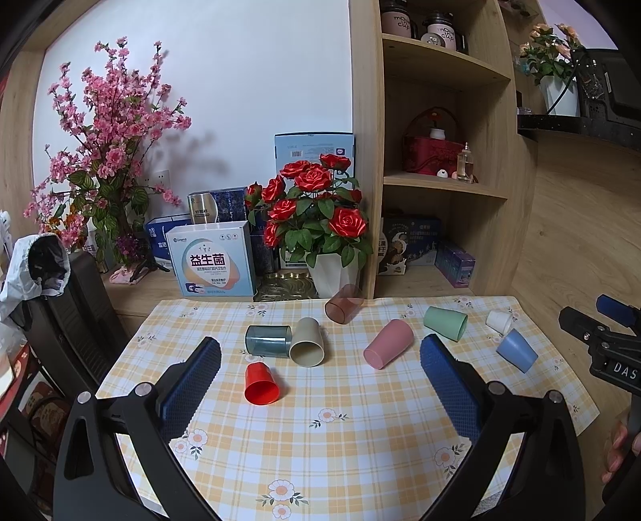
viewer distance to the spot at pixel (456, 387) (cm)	7.4
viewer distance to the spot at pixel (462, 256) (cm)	78.9
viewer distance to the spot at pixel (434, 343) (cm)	9.8
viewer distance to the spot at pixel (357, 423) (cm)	36.9
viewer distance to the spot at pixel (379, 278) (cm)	88.6
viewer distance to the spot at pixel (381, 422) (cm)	36.8
